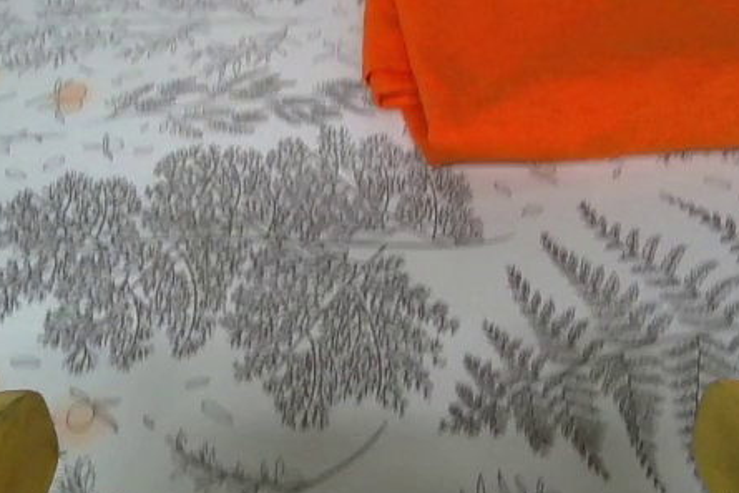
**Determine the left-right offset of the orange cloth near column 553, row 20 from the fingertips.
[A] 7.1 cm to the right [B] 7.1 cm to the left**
[A] 7.1 cm to the right

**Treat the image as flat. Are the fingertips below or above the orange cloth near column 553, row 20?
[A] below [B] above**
[A] below

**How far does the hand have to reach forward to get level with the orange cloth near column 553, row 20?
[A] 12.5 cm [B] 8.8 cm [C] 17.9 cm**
[C] 17.9 cm

